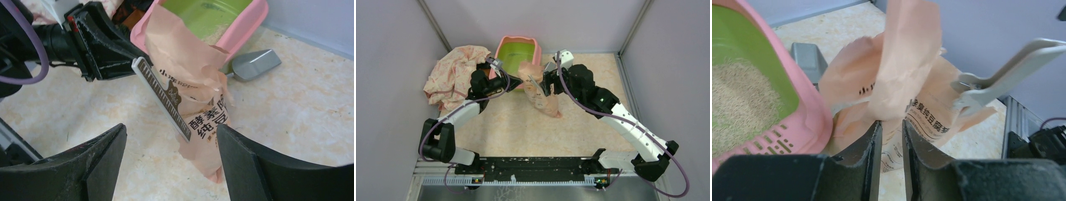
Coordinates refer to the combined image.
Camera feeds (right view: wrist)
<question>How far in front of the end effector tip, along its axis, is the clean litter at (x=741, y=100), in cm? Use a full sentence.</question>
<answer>Along the tool axis, the clean litter at (x=741, y=100) sits beyond the tool tip by 12.6 cm.</answer>
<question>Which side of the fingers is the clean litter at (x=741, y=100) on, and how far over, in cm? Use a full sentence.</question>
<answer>The left-right offset of the clean litter at (x=741, y=100) with respect to the end effector is 27.2 cm to the left.</answer>
